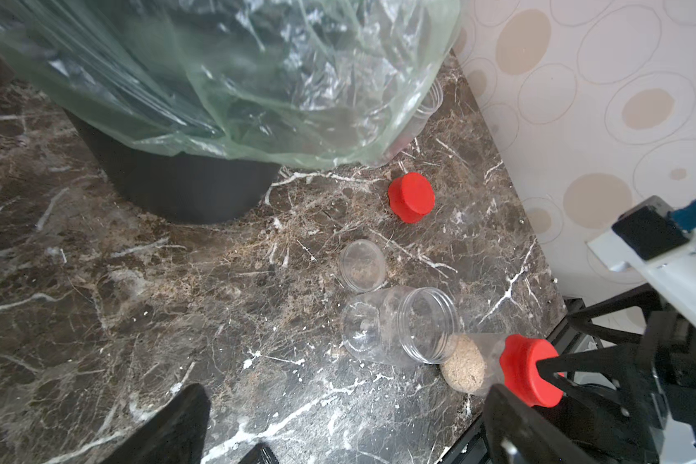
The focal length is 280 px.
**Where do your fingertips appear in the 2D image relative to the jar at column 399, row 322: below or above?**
below

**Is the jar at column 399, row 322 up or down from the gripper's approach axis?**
down

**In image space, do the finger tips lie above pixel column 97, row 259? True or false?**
false

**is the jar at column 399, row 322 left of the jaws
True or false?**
false

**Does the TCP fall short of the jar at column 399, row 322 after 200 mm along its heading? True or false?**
false

